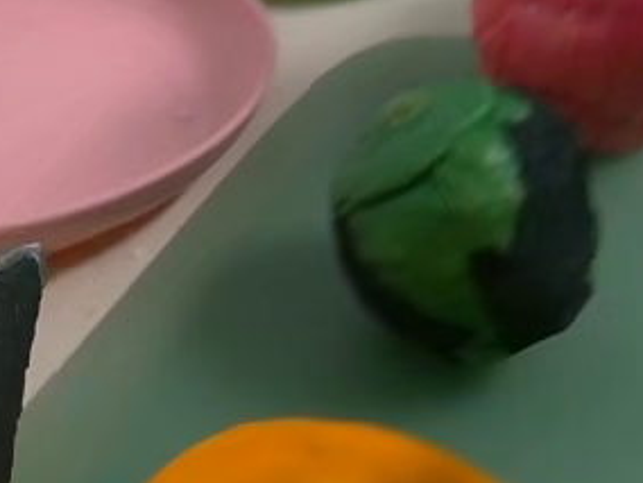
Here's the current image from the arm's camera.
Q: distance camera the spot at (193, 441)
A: 18.5 cm
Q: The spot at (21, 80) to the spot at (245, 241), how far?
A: 10.4 cm
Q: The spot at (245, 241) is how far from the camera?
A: 23.4 cm
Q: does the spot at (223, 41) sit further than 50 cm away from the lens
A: no
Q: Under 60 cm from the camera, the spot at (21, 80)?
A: yes
